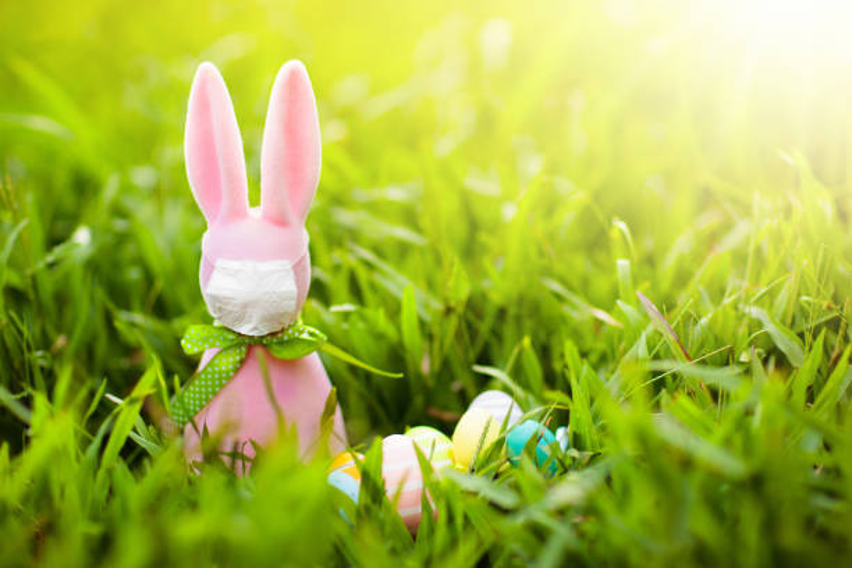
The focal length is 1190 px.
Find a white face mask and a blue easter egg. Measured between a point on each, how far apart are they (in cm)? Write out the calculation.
White face mask: pixel (252, 295), depth ≈ 56.2 cm
Blue easter egg: pixel (522, 440), depth ≈ 55.7 cm
Offset in the image plane ≈ 14.5 cm
Depth offset = 56.2 - 55.7 = 0.5 cm
Distance = √(offset in the image plane² + depth offset²) = √(14.5² + 0.5²) = 14.5 cm
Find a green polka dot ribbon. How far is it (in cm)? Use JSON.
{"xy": [235, 355], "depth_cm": 57.9}
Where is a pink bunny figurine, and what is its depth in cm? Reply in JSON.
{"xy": [256, 259], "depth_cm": 56.5}
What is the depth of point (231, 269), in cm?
56.3
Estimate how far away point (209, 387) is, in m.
0.57
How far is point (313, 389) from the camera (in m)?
0.59
